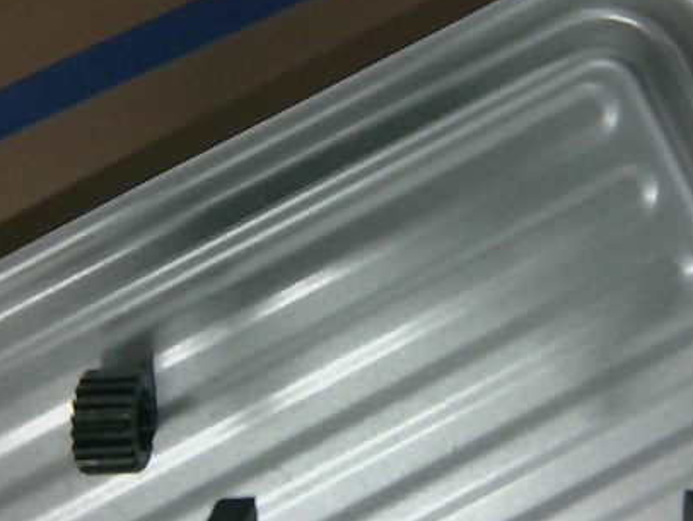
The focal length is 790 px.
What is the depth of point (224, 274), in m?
0.177
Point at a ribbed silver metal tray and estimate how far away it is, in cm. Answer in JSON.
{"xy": [516, 291], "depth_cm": 18.1}
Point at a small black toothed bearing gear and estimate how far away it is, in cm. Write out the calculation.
Pixel: (115, 419)
Edges: (114, 369), (114, 472)
Apparent size = 472 - 369 = 103 px
Physical size ≈ 2.0 cm
Depth = focal length × physical size / apparent size = 790 × 2.0 / 103 = 15.3 cm
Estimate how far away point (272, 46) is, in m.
0.176
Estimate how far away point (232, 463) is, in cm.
17.9
